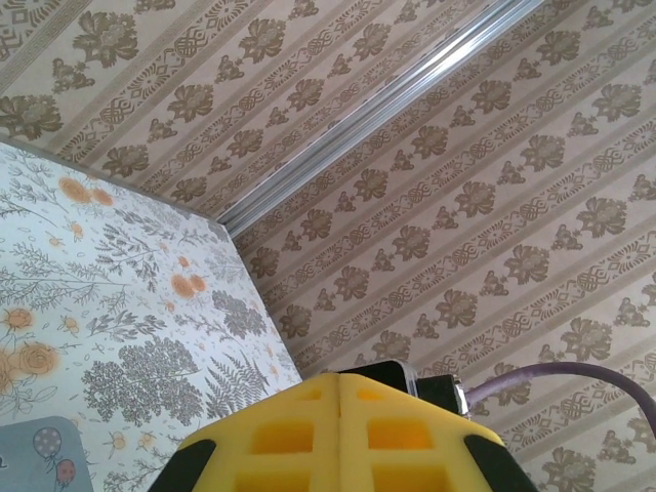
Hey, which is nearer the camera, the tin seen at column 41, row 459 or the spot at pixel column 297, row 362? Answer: the tin seen at column 41, row 459
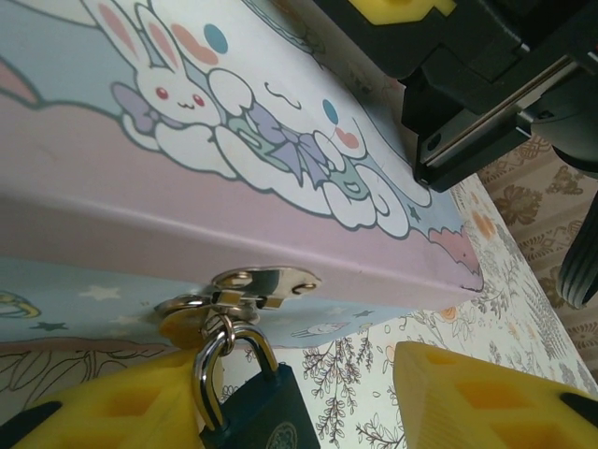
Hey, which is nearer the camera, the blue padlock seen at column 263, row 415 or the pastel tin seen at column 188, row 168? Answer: the pastel tin
